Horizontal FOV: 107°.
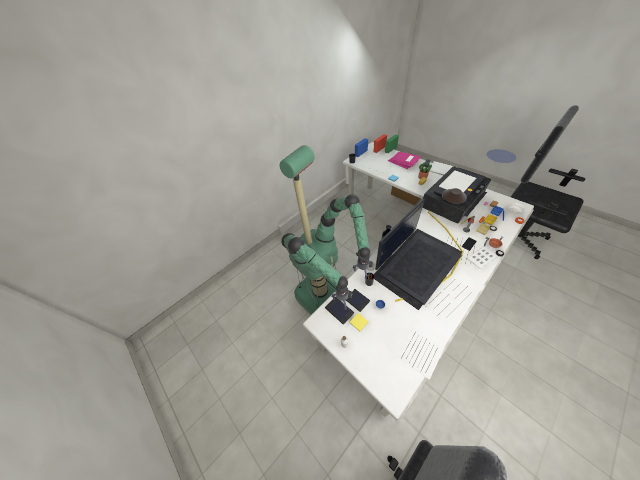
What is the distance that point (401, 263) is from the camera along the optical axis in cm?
203.3

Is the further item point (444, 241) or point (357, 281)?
point (444, 241)

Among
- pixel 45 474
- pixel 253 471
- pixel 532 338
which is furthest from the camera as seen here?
pixel 532 338

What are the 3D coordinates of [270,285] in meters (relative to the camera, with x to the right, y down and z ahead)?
(-0.609, 0.560, 2.919)

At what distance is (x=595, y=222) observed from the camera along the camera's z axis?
10.095ft

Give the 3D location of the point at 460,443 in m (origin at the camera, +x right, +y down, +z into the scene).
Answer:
(1.090, 1.578, 1.840)

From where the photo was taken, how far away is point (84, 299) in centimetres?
206.9

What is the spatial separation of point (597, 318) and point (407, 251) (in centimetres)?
206.7

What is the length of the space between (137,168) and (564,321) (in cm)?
411.1

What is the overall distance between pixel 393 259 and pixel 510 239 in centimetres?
107.9

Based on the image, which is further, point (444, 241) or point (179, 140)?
point (444, 241)

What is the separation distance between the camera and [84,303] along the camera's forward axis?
2.085 metres

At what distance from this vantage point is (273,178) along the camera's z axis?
2.893 metres

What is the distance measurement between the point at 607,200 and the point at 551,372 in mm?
2455

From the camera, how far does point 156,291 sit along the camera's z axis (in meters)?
2.528

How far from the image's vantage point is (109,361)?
6.777 feet

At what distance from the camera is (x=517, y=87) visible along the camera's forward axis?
295.4 cm

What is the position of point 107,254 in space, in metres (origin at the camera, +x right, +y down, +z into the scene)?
(-1.810, 0.124, 2.021)

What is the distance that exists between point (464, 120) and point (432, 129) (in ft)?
1.658

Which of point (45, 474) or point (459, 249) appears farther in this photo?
point (459, 249)

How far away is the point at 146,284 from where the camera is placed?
7.900ft

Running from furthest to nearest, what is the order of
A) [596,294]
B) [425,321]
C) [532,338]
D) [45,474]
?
[596,294], [532,338], [425,321], [45,474]

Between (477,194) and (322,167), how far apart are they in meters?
1.973
